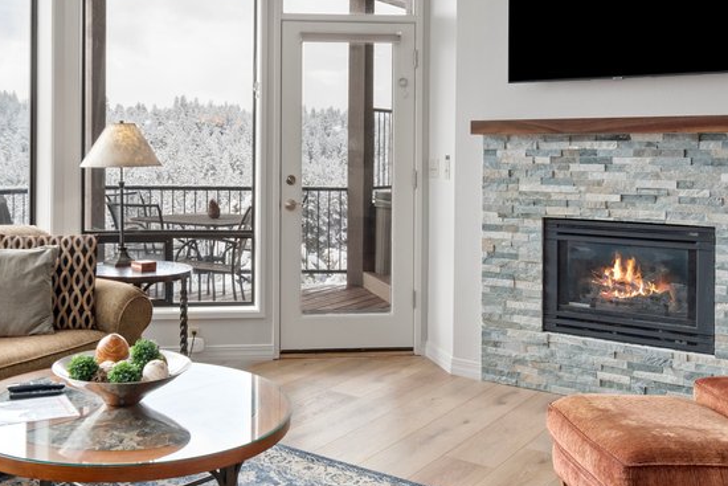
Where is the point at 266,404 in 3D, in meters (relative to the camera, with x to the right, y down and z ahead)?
(-0.31, 0.49, 2.59)

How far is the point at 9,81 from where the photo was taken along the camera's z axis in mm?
4493

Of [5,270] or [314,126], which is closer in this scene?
[5,270]

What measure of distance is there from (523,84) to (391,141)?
90cm

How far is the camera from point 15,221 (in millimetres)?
4578

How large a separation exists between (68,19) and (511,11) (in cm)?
246

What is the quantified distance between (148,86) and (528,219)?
2.31 m

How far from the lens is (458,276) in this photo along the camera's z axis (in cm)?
506

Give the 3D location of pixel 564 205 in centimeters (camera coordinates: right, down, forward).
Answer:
(102, -20, 475)

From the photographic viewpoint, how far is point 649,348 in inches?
182

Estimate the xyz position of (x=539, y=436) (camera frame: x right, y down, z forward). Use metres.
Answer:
(0.76, 0.87, 4.03)

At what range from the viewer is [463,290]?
5051 mm

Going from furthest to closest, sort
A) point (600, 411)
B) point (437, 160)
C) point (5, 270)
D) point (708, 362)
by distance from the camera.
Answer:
point (437, 160) > point (708, 362) > point (5, 270) > point (600, 411)

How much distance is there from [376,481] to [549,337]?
6.01ft

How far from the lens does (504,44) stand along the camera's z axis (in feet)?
15.9

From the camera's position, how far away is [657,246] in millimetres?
4604

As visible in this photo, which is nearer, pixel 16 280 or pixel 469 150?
pixel 16 280

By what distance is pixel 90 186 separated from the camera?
4844 millimetres

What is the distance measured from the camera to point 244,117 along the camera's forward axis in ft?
16.9

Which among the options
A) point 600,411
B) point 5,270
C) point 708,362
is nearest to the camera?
point 600,411

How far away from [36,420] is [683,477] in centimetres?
181

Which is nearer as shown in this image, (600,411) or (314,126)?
(600,411)

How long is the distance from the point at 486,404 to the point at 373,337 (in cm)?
113
